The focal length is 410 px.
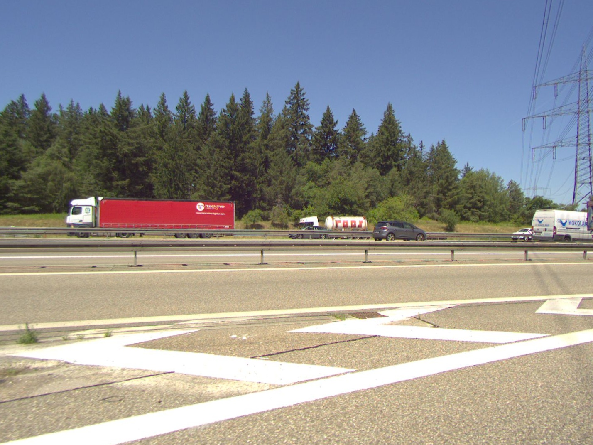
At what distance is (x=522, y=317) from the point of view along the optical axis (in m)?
6.20

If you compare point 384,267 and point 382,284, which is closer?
point 382,284

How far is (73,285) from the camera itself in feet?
25.3

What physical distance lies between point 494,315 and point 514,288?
11.7 ft

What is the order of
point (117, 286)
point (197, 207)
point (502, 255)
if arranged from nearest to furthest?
point (117, 286)
point (502, 255)
point (197, 207)

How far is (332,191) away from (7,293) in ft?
242

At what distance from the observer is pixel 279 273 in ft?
33.9

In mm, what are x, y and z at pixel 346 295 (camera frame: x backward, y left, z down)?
(-7568, -901, 1287)

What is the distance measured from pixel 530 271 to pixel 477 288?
4.52m

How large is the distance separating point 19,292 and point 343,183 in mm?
73960

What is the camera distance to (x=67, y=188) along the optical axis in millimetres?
77874

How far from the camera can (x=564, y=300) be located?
775 centimetres

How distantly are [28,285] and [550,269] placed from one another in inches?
557

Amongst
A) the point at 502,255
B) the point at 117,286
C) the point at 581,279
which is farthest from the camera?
the point at 502,255

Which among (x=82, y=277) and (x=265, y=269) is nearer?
(x=82, y=277)

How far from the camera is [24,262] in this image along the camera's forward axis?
12114 mm

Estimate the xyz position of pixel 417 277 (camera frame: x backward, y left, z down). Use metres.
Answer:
(-10.27, -2.99, 1.32)

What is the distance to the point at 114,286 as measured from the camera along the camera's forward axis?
779 centimetres

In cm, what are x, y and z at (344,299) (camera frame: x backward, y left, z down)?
(-714, -82, 128)

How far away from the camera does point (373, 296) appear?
758 cm

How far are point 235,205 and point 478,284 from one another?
36.8 metres

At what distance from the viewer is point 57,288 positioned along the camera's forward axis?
7462mm

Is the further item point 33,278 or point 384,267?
point 384,267
